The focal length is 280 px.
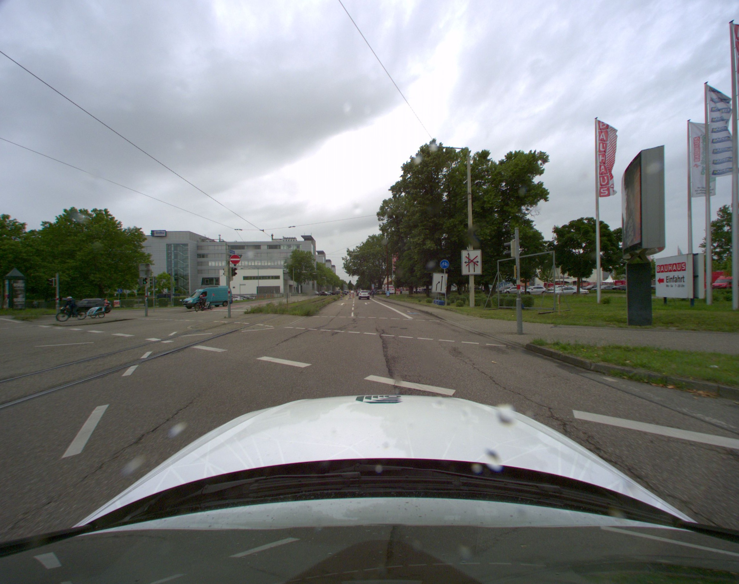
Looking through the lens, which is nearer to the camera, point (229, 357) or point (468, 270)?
point (229, 357)

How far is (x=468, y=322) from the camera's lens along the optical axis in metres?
11.7

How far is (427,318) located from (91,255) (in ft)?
176

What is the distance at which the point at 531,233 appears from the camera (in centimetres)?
3082

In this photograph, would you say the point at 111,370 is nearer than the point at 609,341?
Yes

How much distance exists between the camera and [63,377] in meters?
4.99

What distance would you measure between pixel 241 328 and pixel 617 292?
52.2m

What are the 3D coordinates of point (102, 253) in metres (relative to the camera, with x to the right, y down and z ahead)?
(-41.66, -5.54, 42.36)

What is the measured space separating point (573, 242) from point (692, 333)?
24689 mm

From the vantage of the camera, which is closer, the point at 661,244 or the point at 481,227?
the point at 661,244

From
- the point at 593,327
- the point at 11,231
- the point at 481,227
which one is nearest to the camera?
the point at 593,327

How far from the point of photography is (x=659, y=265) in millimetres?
14579

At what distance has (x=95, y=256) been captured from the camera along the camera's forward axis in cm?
4148

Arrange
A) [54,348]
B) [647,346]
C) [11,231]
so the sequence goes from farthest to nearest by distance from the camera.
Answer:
[11,231] → [54,348] → [647,346]

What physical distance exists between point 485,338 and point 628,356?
131 inches

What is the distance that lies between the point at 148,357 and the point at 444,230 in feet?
119

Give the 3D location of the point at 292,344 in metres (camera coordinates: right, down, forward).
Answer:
(-2.27, 1.47, 7.66)

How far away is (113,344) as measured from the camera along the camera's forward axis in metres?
8.28

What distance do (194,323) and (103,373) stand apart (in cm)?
868

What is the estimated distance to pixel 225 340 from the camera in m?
8.33

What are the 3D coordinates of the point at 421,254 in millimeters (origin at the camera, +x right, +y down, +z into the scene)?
(6325, -4829, 37606)

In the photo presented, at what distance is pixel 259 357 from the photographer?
6.18m

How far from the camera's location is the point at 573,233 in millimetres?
28010
